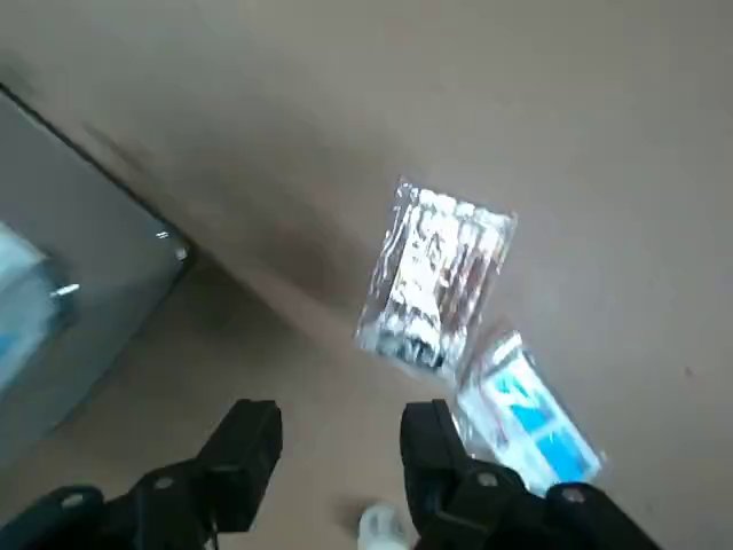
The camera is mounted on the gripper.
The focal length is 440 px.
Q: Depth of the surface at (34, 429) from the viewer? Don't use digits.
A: twenty-four centimetres
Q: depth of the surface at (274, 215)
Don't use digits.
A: twenty-six centimetres
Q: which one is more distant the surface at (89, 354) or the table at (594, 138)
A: the table at (594, 138)
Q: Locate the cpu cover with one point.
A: no cpu cover in view
